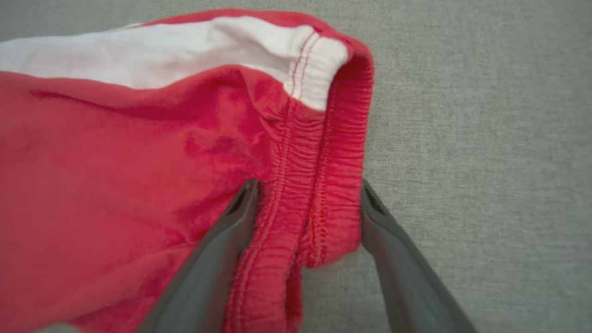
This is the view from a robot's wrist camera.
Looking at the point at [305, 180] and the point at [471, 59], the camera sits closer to the point at [305, 180].
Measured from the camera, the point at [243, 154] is 104 mm away.
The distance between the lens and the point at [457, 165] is 104 mm.
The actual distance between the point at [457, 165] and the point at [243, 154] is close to 99 mm.
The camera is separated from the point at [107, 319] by 95 mm.
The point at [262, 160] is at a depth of 103 mm.
